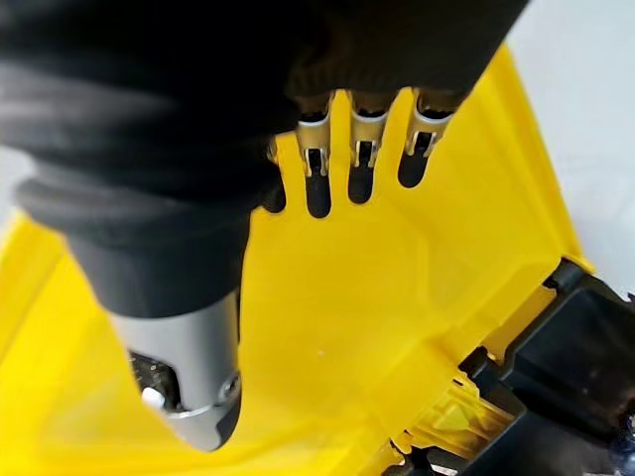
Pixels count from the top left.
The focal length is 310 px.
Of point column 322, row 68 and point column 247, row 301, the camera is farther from point column 247, row 301.
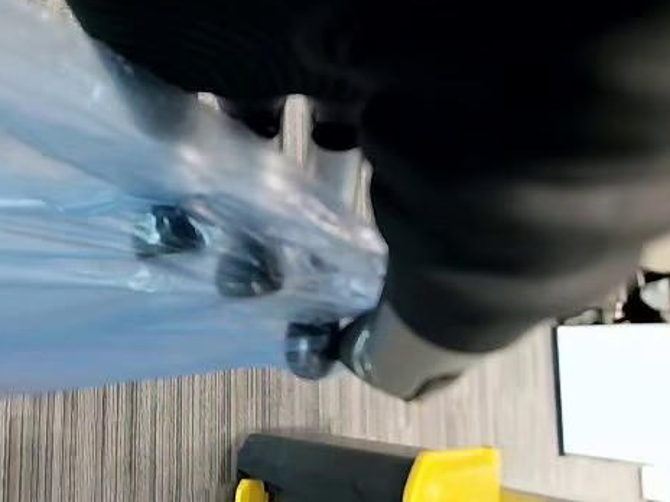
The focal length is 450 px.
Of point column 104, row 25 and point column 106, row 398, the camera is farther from point column 106, row 398.
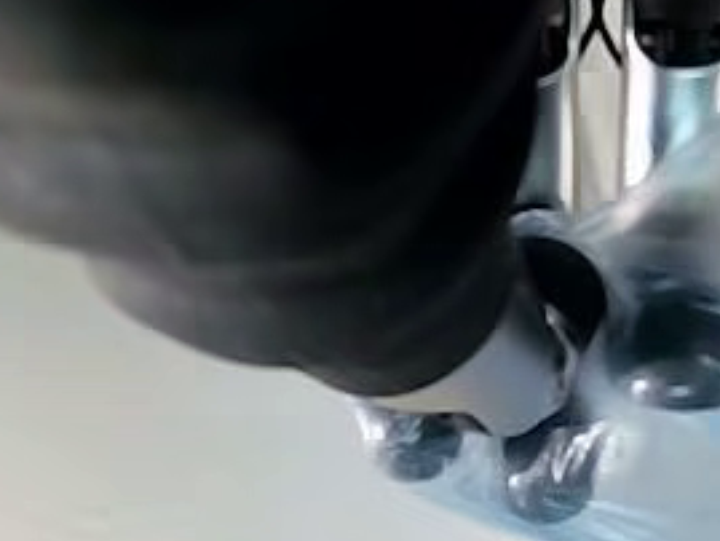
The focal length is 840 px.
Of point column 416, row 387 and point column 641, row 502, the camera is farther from point column 641, row 502.
